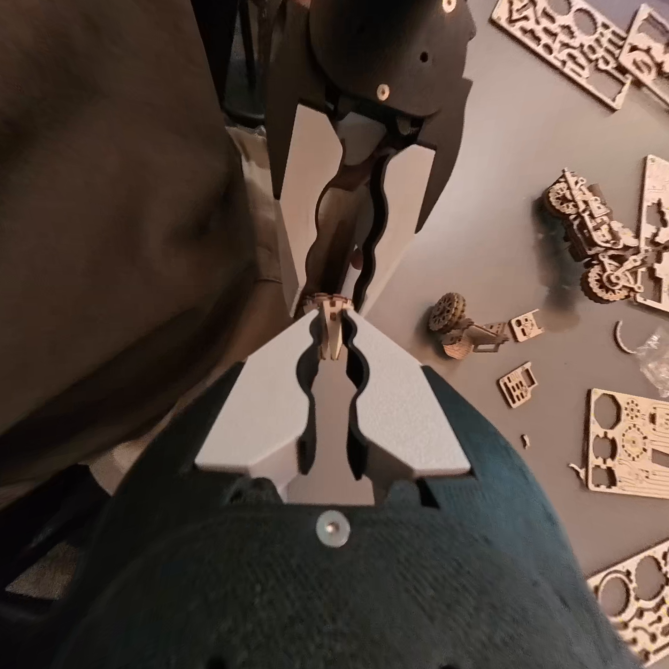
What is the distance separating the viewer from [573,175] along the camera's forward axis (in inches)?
10.27

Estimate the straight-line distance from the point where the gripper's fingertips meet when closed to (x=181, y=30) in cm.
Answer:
17.6

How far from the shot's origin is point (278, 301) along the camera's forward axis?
0.903 feet

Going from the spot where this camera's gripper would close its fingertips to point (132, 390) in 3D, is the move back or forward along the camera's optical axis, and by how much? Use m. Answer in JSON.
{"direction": "forward", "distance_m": 0.043}

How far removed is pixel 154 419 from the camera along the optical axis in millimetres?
238

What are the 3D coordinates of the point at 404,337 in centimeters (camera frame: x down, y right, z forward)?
(0.2, 5.9, 23.7)

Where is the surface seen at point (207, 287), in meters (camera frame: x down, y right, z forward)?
(-0.032, -0.089, 0.196)

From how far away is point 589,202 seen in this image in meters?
0.246

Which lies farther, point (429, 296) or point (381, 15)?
point (429, 296)

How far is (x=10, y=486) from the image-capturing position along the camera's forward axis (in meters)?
0.200

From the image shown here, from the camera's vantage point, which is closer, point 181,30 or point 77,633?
point 77,633

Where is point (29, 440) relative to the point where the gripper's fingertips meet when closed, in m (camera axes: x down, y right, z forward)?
(0.079, -0.184, 0.017)

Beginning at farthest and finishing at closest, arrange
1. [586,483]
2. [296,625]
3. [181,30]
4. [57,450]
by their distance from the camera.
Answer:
[586,483] → [57,450] → [181,30] → [296,625]

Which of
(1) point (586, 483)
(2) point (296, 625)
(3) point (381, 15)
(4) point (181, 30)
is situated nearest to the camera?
(2) point (296, 625)

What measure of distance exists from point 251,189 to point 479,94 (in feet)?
0.793

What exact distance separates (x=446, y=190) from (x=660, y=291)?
245 mm

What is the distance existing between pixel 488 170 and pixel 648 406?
0.902 feet

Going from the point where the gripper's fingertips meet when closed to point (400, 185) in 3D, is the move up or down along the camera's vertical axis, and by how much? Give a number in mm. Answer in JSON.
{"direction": "up", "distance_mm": 63}

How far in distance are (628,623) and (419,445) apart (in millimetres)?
377

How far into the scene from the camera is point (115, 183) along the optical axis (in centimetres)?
14.2

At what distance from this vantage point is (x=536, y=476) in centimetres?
24.8

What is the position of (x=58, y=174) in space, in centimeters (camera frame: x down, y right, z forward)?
(-7.0, -12.1, 12.3)

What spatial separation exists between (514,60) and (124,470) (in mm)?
532

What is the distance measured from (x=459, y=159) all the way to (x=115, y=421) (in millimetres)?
361

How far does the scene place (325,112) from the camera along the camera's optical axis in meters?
0.137

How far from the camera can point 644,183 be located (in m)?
0.294
